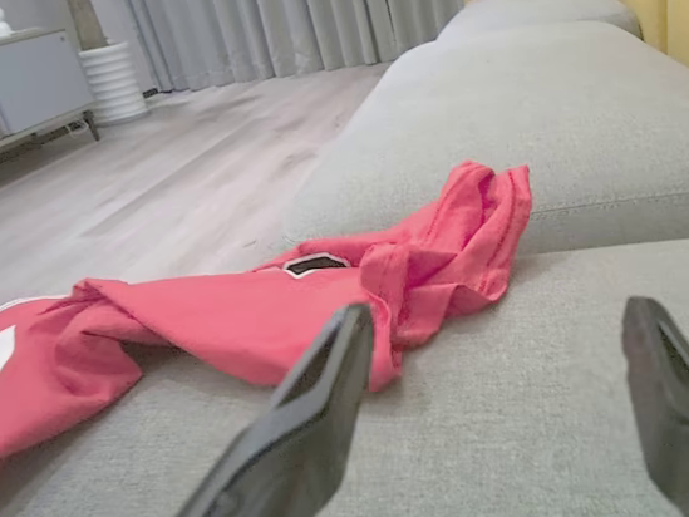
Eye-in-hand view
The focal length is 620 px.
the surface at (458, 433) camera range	235 mm
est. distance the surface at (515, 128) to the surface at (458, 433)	484 mm
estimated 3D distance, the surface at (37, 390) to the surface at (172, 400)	60 mm
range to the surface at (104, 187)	2281 mm
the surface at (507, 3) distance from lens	2069 mm
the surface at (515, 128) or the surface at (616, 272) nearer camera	the surface at (616, 272)
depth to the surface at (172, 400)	314 mm
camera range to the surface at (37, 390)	319 mm
